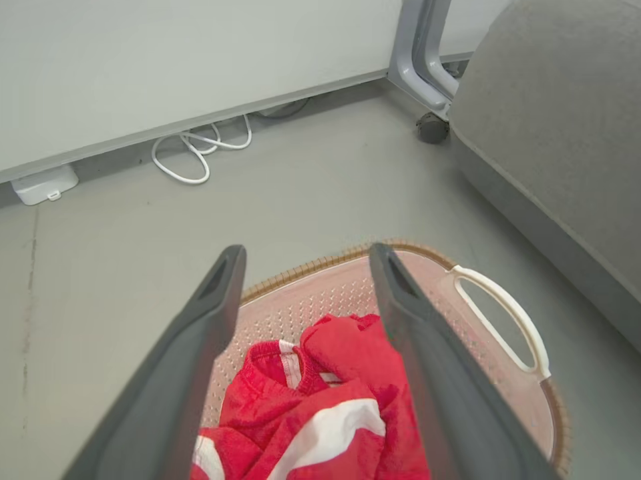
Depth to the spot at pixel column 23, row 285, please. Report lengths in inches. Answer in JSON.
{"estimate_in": 17.9}
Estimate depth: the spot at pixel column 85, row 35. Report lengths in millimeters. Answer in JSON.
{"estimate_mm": 404}
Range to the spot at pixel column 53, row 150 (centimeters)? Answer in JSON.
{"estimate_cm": 49.2}
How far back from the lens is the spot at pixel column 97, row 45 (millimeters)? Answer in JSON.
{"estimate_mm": 419}
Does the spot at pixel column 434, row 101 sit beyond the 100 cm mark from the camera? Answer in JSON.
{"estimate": false}
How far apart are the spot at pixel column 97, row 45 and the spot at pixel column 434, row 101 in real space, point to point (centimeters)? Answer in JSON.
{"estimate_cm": 57.8}
